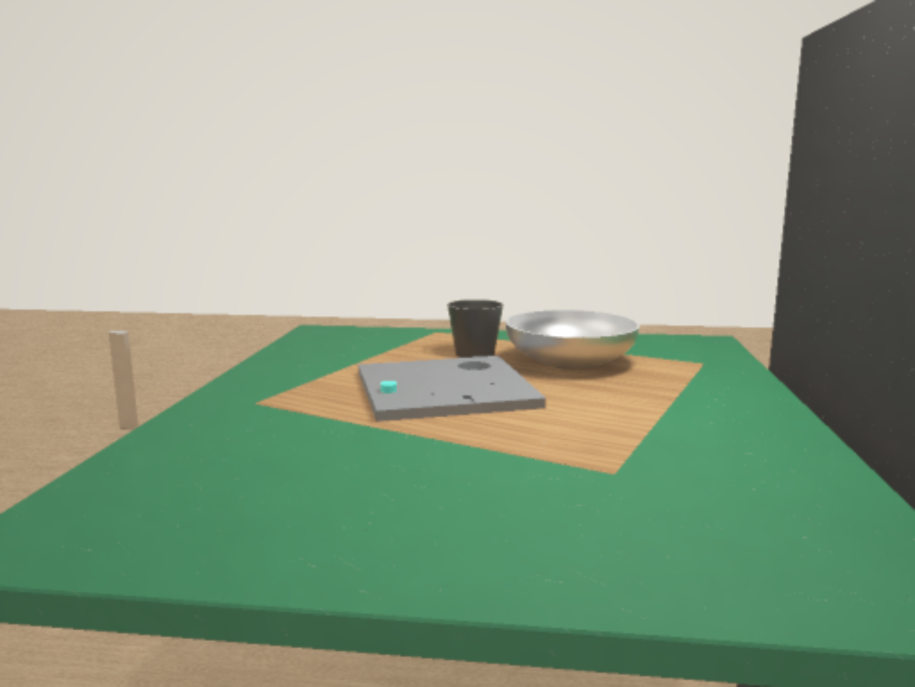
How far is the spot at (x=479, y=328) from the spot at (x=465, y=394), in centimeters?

21cm

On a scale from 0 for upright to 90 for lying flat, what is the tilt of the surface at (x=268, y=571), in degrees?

90°

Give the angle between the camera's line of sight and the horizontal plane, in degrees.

14°

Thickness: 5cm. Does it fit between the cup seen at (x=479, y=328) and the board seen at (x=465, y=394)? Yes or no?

no

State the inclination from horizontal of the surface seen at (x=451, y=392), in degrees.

0°

